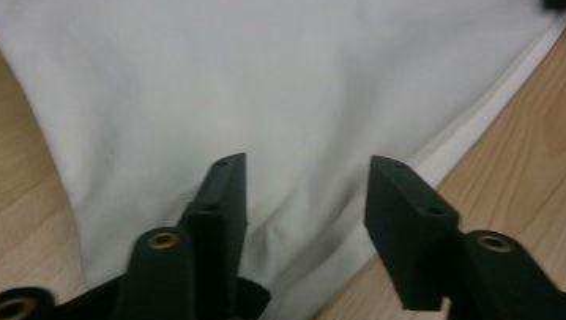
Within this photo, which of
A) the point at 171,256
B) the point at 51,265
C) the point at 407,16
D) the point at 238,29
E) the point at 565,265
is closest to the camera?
the point at 171,256

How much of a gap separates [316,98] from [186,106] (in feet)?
0.185

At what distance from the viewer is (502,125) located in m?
0.166

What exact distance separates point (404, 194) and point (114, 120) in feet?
0.357

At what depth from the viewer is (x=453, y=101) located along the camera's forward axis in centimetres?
16.8

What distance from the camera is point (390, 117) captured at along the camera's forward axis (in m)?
0.155

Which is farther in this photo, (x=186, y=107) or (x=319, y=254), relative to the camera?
(x=186, y=107)

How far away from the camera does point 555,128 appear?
171mm

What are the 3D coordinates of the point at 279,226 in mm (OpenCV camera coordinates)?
(-1, 23, 117)

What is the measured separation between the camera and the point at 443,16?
0.687 ft

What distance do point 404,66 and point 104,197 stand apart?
0.150 m

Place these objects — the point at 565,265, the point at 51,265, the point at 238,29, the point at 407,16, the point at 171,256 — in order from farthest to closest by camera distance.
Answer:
the point at 407,16 > the point at 238,29 > the point at 565,265 > the point at 51,265 > the point at 171,256

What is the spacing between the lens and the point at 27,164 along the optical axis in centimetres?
11.8

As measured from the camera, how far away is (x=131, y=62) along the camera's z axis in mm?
147

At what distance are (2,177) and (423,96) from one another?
17.6 centimetres

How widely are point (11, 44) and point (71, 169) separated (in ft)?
0.235

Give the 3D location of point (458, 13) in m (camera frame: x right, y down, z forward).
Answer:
(0.109, -0.092, 0.214)

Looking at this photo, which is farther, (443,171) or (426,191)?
(443,171)

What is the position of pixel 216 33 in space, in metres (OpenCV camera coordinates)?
(-0.032, -0.062, 0.165)

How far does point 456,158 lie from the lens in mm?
148

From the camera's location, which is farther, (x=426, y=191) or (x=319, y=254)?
(x=319, y=254)

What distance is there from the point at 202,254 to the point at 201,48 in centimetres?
11.7

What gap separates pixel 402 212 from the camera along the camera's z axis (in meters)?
0.076
